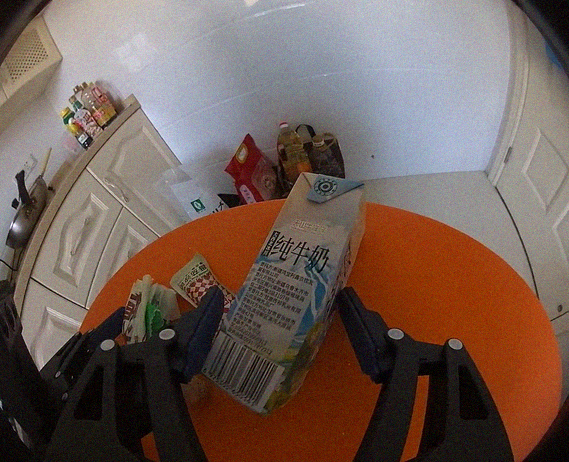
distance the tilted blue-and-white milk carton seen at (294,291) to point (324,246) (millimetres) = 25
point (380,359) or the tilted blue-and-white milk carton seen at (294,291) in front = point (380,359)
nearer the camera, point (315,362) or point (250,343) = point (250,343)
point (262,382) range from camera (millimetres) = 75
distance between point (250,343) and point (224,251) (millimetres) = 104
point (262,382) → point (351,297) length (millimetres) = 57
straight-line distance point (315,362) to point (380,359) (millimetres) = 59
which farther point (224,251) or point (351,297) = point (224,251)
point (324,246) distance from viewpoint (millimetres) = 100
